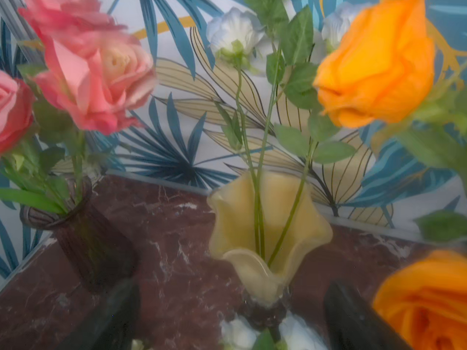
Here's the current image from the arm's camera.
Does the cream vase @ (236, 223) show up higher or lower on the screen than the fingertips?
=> higher
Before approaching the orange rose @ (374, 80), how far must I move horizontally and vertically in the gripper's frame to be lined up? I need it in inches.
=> 2.7 inches right, 2.5 inches up
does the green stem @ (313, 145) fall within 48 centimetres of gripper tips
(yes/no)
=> yes
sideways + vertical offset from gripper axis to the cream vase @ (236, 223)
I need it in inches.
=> 0.3 inches right, 6.1 inches down
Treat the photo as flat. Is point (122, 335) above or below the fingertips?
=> below
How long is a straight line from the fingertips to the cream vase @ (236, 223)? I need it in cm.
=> 25.5 centimetres
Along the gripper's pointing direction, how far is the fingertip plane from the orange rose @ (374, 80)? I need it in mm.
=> 58 millimetres
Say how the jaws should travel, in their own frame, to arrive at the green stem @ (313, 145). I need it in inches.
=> 4.0 inches right, 1.8 inches down, 8.4 inches forward
